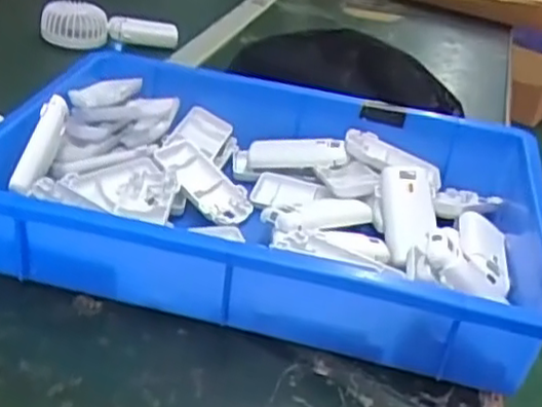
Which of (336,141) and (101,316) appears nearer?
(101,316)

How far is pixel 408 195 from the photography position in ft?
2.004

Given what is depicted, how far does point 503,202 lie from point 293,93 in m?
0.223

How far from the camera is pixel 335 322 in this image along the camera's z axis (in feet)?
1.561

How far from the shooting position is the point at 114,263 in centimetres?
48.7

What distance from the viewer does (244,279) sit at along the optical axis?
1.518ft

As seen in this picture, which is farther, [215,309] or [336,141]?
[336,141]

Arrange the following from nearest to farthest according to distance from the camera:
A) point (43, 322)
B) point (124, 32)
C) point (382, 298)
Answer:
point (382, 298) → point (43, 322) → point (124, 32)

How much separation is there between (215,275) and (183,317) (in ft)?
0.180

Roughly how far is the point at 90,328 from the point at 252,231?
0.530 feet

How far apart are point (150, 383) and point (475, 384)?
8.46 inches

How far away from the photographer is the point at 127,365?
0.465 m

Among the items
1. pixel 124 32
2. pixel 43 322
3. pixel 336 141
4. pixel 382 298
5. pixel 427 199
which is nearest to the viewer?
pixel 382 298

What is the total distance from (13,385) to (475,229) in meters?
0.391

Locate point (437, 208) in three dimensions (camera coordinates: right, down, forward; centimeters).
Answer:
(14.4, 0.4, 62.1)

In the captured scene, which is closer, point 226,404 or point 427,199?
point 226,404

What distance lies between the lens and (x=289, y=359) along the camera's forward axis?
48.9cm

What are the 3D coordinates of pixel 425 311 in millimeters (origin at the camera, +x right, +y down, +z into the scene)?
(95, 67, 442)

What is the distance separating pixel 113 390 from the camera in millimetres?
445

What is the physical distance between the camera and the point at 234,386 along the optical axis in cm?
45.7

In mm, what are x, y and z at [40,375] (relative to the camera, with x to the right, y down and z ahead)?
(-146, 109, 450)

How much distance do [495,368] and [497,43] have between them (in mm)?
931

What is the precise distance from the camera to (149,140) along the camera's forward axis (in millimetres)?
642
